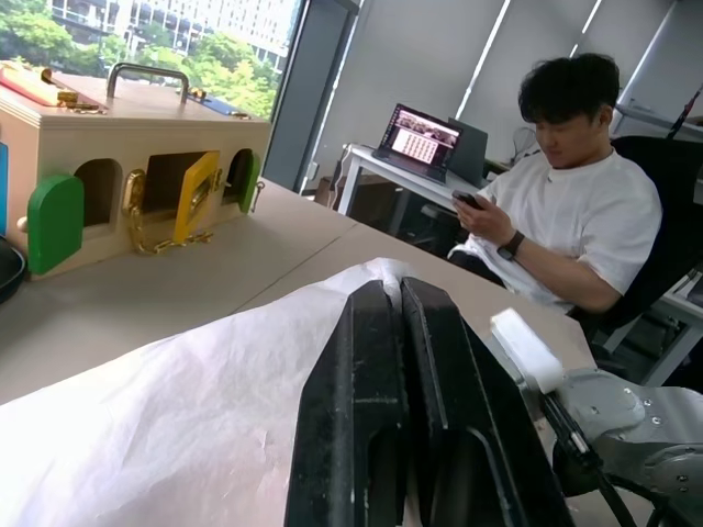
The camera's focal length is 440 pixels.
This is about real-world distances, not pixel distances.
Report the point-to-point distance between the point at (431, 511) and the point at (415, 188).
1.388 m

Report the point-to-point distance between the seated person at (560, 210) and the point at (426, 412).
1.029 m

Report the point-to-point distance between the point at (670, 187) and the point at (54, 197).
1.097 m

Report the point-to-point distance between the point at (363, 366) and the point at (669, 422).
0.266 m

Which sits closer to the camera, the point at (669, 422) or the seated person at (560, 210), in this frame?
the point at (669, 422)

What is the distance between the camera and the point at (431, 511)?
0.062 m

